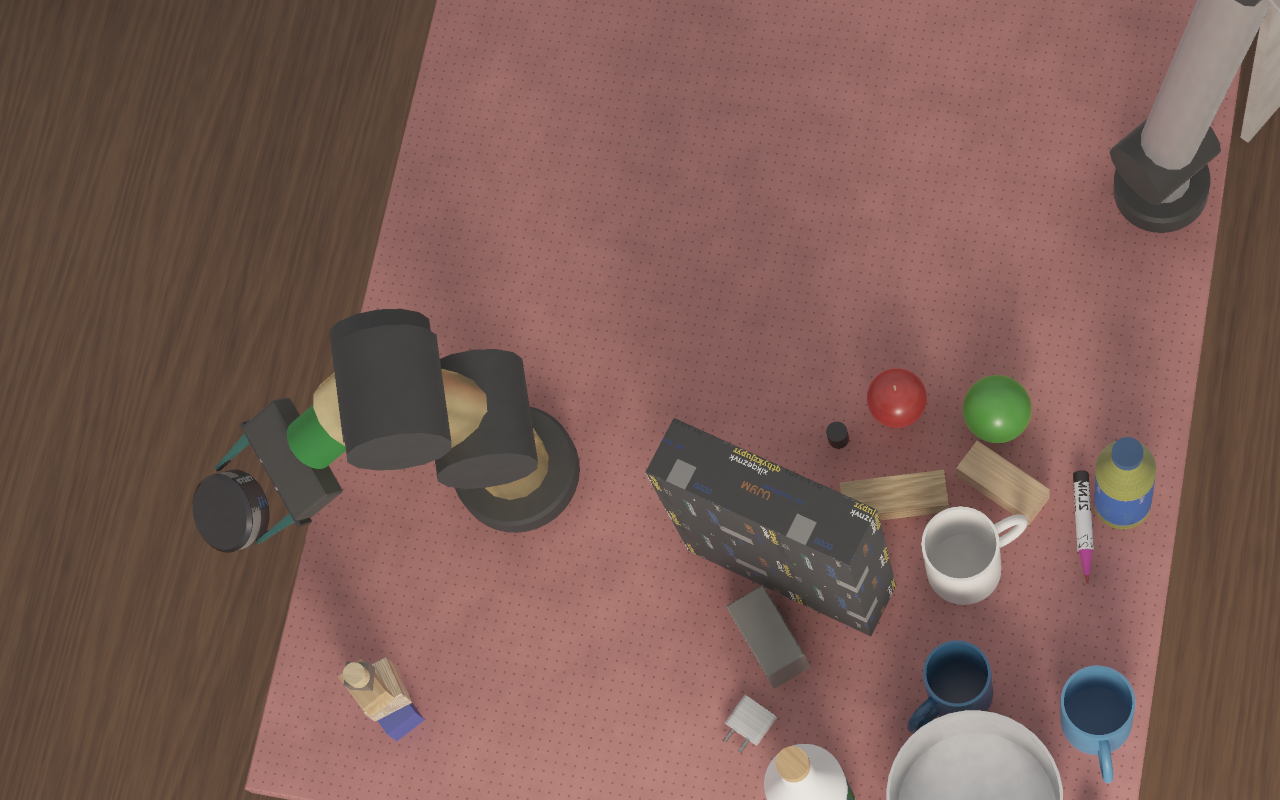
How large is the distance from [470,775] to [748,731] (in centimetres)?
29.6

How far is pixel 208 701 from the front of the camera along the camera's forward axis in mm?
3606

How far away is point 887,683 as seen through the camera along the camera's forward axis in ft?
8.23

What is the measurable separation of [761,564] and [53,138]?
6.319 feet

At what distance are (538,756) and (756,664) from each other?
0.25m

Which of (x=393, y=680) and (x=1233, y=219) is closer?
(x=393, y=680)

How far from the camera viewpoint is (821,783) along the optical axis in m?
2.26

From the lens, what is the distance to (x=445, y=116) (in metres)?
2.79

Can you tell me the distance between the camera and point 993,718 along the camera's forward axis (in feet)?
7.87

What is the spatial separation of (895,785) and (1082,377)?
1.585ft

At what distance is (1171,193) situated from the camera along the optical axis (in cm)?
252.5

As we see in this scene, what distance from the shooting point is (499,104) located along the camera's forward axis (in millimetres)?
2787

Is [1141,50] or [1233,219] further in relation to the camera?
[1233,219]

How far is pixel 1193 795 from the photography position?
3340 millimetres

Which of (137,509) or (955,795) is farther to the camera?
(137,509)

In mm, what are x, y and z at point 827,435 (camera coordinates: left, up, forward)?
(-197, -37, 2575)

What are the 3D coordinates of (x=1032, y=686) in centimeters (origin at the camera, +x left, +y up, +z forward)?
(-39.9, -29.1, 248.5)

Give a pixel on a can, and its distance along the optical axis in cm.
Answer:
[230,510], 257.8 cm

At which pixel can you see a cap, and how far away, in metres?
(837, 435), 2.573 metres
